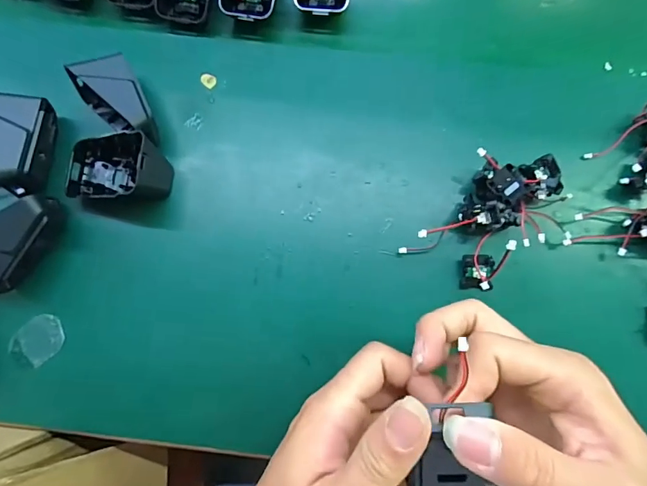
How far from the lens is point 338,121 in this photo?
1.009ft

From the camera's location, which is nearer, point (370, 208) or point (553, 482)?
point (553, 482)

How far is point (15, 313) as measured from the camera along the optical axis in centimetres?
28.3

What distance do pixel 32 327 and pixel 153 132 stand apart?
0.155 meters

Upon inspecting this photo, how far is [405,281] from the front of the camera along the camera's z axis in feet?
0.984

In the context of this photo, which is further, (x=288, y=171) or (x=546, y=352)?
(x=288, y=171)

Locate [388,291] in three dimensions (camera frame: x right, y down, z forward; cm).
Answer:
(4.6, 3.4, 29.9)

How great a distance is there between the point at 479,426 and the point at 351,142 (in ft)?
0.676

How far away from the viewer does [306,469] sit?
182mm

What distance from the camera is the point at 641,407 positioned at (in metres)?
0.312

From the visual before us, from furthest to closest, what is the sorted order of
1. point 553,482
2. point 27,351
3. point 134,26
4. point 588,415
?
point 134,26 → point 27,351 → point 588,415 → point 553,482

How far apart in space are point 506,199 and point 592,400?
0.450ft

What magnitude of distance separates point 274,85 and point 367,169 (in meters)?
0.097

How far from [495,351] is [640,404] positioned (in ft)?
0.700

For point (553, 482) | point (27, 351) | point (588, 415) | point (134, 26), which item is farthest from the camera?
point (134, 26)

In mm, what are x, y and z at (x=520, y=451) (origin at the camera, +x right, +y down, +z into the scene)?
(73, 77, 159)

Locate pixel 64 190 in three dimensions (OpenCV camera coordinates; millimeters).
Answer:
(-181, -37, 282)

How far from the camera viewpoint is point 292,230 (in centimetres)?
29.4

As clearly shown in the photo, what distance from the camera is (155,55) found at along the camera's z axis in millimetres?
327

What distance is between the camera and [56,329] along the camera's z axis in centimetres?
27.8

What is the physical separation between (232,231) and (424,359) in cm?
16.3

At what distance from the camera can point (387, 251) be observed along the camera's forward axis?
29.6 cm

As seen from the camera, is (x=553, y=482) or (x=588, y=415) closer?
(x=553, y=482)
